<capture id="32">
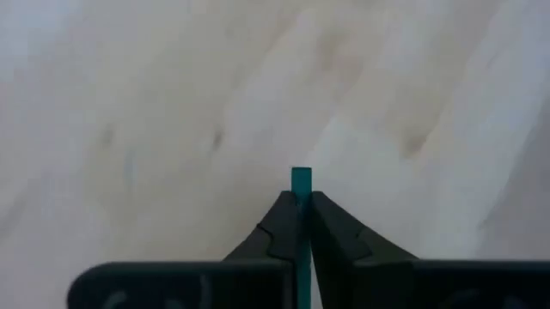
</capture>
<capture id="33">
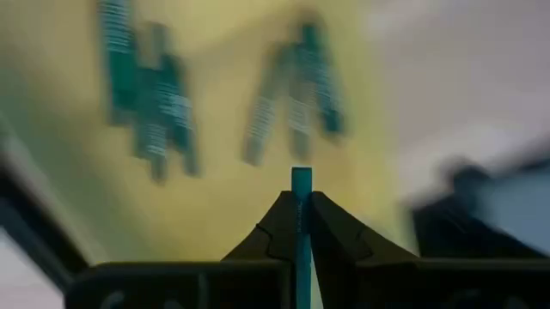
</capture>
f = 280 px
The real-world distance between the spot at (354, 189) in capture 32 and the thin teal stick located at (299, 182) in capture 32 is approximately 4.3 centimetres.
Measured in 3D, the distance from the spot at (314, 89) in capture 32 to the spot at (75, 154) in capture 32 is 11.8 centimetres.
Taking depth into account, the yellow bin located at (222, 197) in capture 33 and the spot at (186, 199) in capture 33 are 3.1 centimetres apart.
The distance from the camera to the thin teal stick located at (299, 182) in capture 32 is 10.3 centimetres.
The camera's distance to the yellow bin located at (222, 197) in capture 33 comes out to 24.5 centimetres.
